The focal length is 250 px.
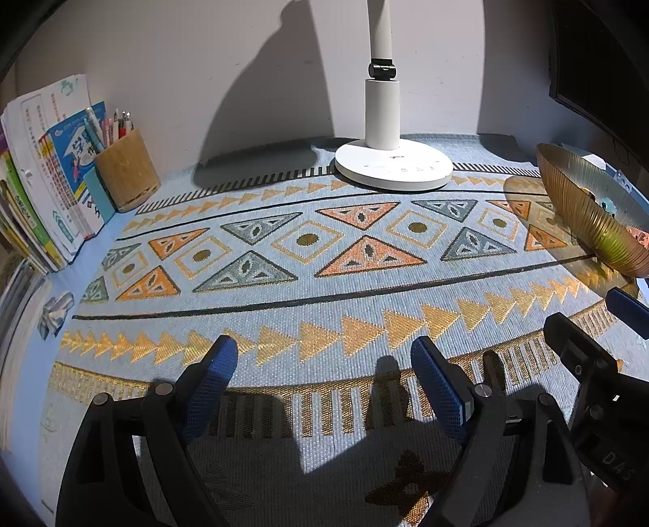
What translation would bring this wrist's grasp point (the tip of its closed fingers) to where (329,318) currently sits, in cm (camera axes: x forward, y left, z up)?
(2.7, -0.5, 0.4)

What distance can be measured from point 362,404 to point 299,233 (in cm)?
15.2

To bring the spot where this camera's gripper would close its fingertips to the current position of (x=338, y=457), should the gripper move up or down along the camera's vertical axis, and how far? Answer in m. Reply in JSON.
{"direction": "down", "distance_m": 0.058}

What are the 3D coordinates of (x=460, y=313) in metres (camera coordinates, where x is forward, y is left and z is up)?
(0.149, -0.093, -0.029)

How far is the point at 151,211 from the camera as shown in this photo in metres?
0.294

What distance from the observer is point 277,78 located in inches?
11.29

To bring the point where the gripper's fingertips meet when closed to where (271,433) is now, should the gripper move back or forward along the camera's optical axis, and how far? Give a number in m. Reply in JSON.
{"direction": "back", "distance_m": 0.021}

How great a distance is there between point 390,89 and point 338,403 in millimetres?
332

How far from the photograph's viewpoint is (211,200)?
286 mm

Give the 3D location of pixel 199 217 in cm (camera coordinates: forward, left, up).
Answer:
(26.1, 14.4, 6.1)

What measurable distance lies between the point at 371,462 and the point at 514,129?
572mm

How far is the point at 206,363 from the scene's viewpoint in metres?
0.078

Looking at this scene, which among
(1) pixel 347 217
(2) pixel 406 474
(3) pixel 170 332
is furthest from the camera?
(1) pixel 347 217

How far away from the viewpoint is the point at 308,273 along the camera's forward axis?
0.187 m

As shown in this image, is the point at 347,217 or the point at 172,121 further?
the point at 172,121

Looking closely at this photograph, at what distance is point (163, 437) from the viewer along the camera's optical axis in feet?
0.142

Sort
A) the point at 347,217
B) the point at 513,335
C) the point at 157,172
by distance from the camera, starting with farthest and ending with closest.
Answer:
1. the point at 157,172
2. the point at 347,217
3. the point at 513,335

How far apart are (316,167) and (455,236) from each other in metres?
0.202

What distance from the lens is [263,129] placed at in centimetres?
34.6

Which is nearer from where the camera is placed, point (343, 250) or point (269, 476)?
point (269, 476)

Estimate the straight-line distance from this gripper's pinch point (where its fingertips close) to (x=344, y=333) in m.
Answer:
0.023

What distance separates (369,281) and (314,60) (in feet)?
1.090

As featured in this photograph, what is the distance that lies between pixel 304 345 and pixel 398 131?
11.88 inches

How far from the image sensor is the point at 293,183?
28.9 cm

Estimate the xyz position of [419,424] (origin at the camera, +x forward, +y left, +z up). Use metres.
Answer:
(0.105, -0.050, -0.080)

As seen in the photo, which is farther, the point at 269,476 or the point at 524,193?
the point at 524,193

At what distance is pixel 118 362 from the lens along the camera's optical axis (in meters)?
0.138
